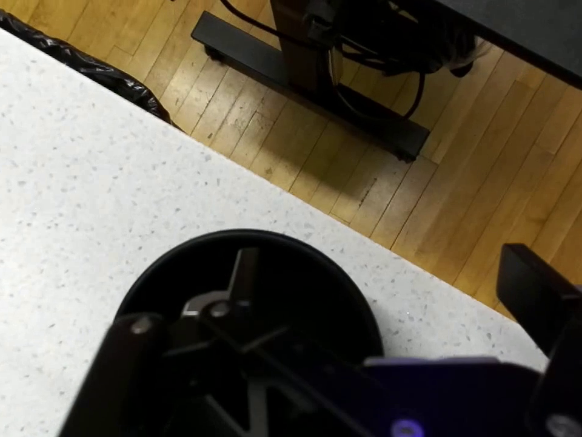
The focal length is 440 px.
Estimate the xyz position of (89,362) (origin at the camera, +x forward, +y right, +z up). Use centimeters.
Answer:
(26.4, -11.9, -8.5)

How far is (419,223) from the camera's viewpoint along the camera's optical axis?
3.760ft

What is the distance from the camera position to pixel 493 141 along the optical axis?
3.705 feet

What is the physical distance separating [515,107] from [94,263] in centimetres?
114.3

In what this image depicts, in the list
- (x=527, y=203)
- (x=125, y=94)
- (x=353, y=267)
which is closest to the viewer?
(x=353, y=267)

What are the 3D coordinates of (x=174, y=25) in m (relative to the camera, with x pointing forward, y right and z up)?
(1.185, -0.309, 0.511)

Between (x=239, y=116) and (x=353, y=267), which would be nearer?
(x=353, y=267)

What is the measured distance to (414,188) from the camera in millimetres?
1146

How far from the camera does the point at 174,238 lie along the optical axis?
0.26m

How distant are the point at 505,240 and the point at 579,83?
91.8 cm

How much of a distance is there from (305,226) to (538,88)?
43.73 inches

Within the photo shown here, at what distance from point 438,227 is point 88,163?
101.2 centimetres

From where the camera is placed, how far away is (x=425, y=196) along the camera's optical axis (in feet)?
3.75

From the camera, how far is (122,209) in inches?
10.40

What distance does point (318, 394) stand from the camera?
7.9cm

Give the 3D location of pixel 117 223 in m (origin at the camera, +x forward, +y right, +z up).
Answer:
(0.264, -0.103, -0.003)

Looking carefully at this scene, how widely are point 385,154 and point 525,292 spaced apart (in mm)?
1041

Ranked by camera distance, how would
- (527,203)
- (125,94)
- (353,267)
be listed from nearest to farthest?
(353,267)
(125,94)
(527,203)

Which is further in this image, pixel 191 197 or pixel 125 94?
pixel 125 94

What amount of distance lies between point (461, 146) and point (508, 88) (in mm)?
187

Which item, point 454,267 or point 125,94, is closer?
point 125,94

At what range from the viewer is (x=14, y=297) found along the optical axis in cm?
26.7

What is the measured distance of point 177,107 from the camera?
1181 millimetres
